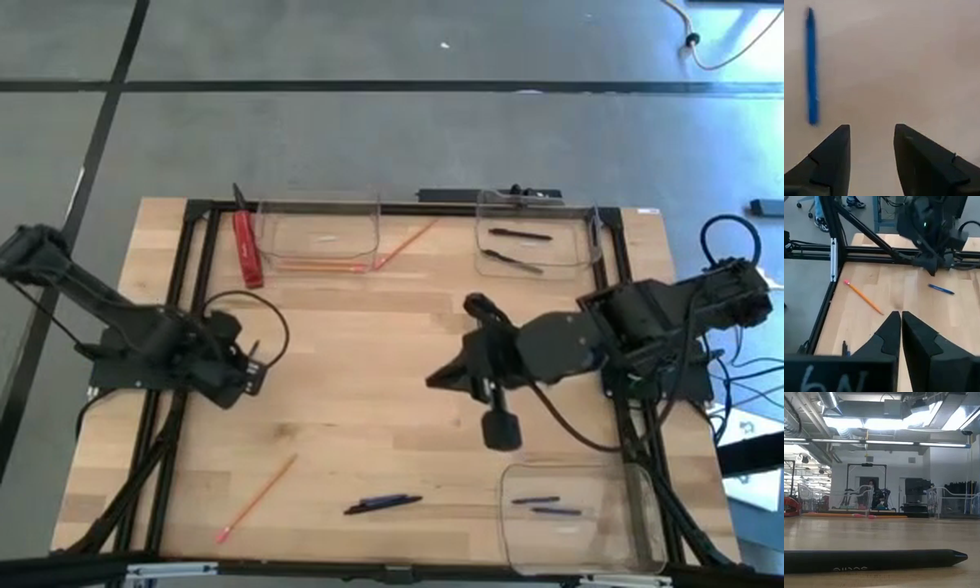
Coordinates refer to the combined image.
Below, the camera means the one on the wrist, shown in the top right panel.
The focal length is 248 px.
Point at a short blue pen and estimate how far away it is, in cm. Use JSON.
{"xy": [811, 65], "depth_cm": 19.6}
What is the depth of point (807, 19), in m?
0.193
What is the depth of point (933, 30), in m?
0.208
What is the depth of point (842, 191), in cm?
8.1
